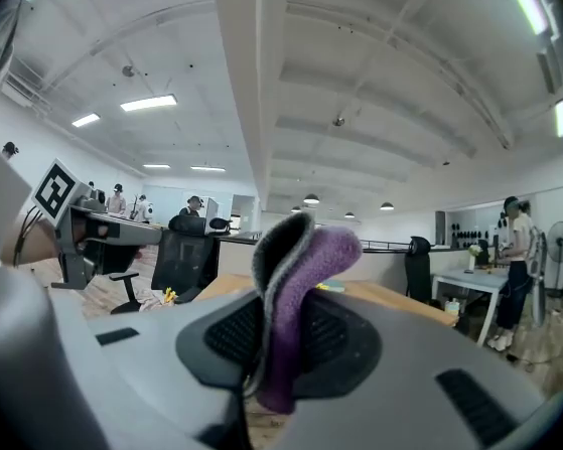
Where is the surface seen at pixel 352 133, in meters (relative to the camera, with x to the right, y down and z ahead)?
(1.774, -2.256, 3.173)

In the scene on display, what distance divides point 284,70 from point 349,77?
1.104 m

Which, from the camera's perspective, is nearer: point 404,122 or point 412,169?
point 404,122

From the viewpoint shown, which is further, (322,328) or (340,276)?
(340,276)

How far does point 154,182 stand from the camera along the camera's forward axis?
15.652 ft

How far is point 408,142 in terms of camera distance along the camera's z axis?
2.920 meters

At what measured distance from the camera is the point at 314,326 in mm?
88

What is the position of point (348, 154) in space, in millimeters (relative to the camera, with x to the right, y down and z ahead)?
(2005, -2053, 3959)

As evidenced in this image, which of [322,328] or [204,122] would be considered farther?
[204,122]

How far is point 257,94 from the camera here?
965mm

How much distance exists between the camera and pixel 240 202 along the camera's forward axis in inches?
217.42

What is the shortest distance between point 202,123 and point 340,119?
3.213m

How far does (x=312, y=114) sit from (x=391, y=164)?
316.9 centimetres

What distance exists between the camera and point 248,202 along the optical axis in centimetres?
555.8

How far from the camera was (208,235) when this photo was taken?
1.173m

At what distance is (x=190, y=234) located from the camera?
1.150 metres

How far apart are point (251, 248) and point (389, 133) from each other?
4.078 metres

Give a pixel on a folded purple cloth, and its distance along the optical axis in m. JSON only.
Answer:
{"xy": [296, 289], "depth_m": 0.085}
